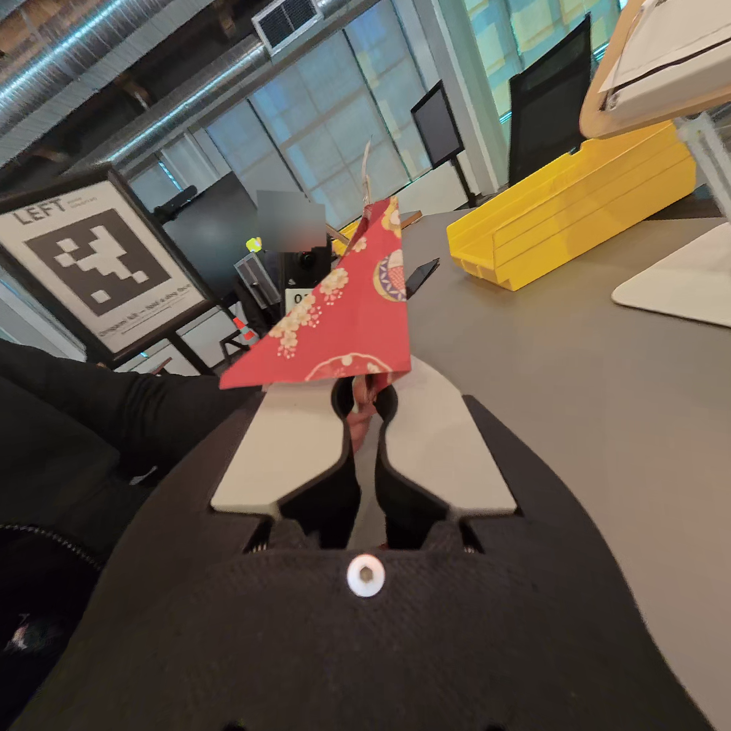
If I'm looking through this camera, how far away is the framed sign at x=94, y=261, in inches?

Approx. 22.4 inches

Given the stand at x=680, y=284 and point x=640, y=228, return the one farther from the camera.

Point x=640, y=228

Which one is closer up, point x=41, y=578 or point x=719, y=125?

Point x=41, y=578

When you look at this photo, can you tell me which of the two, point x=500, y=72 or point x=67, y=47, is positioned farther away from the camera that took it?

Point x=500, y=72

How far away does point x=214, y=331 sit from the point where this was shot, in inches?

Approx. 176.3 inches

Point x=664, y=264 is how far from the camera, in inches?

Approx. 13.1 inches

